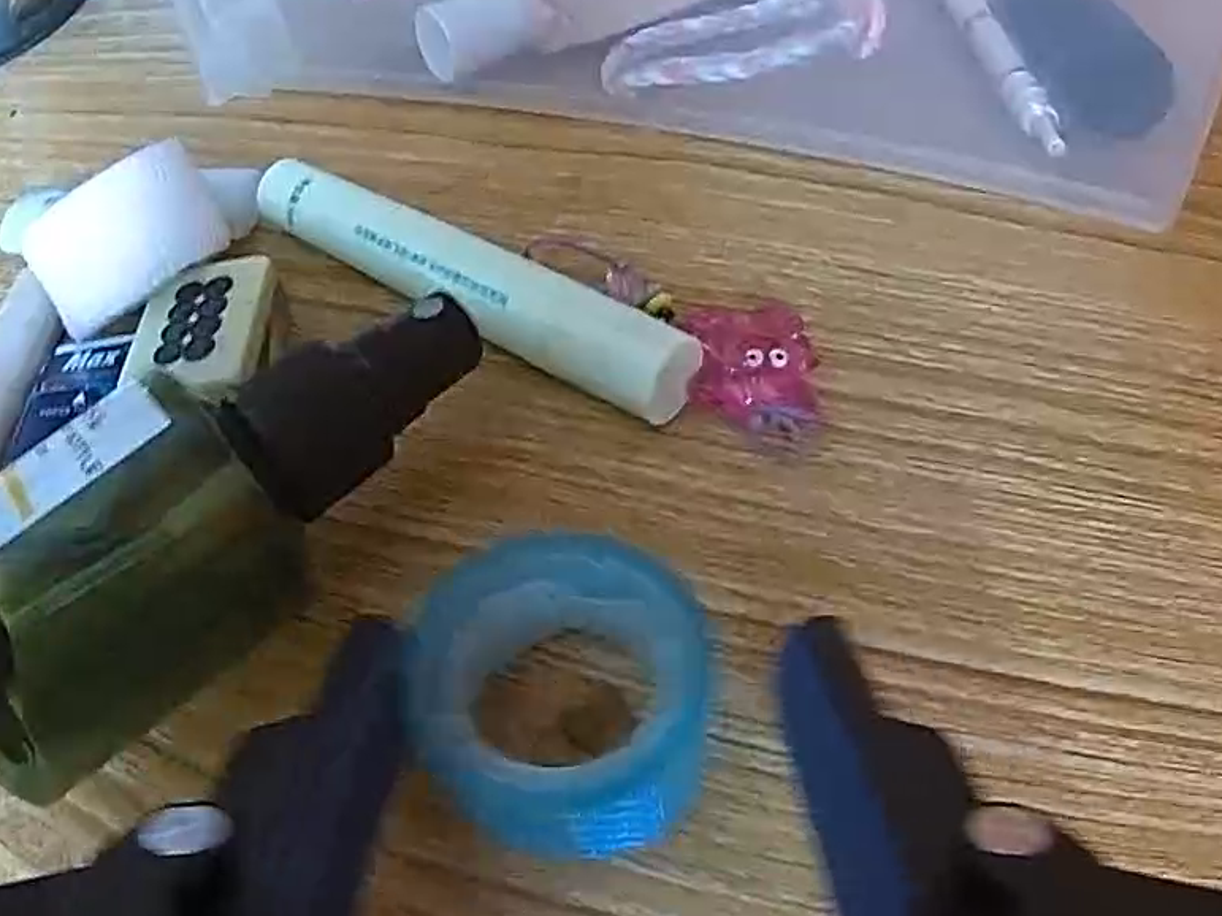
Would pushing the pink charm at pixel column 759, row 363 to the left, as seen from the camera, move it toward the pale green tube? yes
Does moving the blue tape roll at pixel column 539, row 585 a short way to the left in the image take it farther from the pink charm? yes
